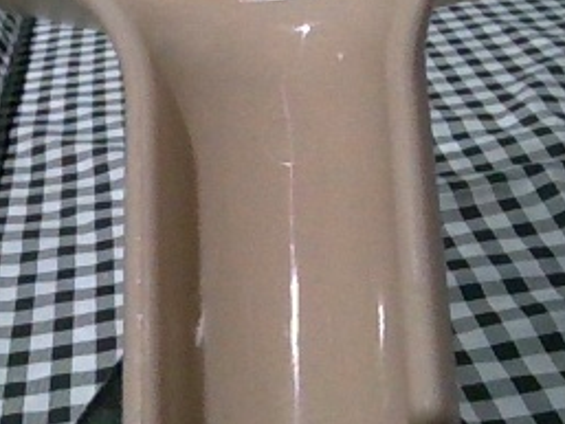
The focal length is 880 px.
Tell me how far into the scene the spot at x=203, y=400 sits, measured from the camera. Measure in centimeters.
roughly 7.9 centimeters

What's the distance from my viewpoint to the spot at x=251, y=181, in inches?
roughly 3.5 inches

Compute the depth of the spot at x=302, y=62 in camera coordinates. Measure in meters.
roughly 0.095 meters

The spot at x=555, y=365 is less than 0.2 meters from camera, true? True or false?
false

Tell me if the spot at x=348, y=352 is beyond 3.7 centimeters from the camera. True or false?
true

